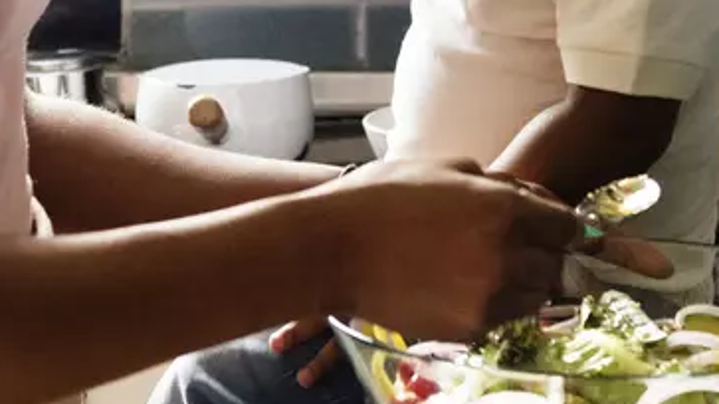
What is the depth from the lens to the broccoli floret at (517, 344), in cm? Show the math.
Opposite edges: (477, 347), (547, 347)
Real size parallel to the image plane ≈ 3.6 cm
Apparent size = 547 - 477 = 70 px
Focal length ≈ 2140 px
Distance from the camera = focal length × real size / apparent size = 2140 × 3.6 / 70 = 110.1 cm
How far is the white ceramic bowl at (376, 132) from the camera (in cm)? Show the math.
Opposite edges: (373, 110), (383, 158)
Real size parallel to the image plane ≈ 4.6 cm
Apparent size = √((383 - 373)² + (158 - 110)²) = 49 px
Distance from the camera = focal length × real size / apparent size = 2140 × 4.6 / 49 = 200.9 cm
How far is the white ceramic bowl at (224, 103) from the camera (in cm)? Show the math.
Opposite edges: (135, 96), (313, 114)
Real size parallel to the image plane ≈ 17.4 cm
Apparent size = √((313 - 135)² + (114 - 96)²) = 179 px
Distance from the camera = focal length × real size / apparent size = 2140 × 17.4 / 179 = 208.0 cm
